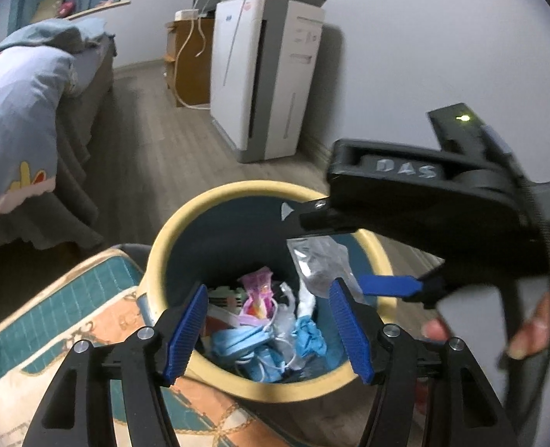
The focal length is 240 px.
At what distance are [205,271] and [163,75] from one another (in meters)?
2.098

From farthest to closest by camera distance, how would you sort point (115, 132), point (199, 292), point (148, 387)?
point (115, 132)
point (199, 292)
point (148, 387)

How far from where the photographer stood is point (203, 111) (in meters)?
1.094

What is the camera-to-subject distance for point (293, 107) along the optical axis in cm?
72.2

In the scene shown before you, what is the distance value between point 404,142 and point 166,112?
110.0cm

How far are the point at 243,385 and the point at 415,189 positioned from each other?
170mm

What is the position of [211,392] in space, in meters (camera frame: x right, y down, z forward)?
(-0.053, 0.144, 0.161)

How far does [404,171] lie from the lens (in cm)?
7.2

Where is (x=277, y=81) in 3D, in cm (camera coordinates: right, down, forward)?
(0.9, -42.4, 62.3)

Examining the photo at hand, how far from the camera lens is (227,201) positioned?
0.973 ft

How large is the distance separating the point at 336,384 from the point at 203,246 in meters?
0.225

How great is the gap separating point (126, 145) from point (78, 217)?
0.548m

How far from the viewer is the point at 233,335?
306mm

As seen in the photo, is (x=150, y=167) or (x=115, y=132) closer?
(x=150, y=167)

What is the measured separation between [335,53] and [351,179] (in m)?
0.768

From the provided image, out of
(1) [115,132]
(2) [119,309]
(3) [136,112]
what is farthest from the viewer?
(3) [136,112]

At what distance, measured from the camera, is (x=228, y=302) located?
13.66 inches

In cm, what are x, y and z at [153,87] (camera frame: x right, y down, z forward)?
(-87.5, -98.9, 136.6)

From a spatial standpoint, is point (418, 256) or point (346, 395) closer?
point (346, 395)

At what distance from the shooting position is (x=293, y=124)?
77.7cm

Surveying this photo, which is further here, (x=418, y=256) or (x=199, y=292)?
(x=418, y=256)

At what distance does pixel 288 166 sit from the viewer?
83.2cm

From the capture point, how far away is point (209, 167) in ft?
2.494
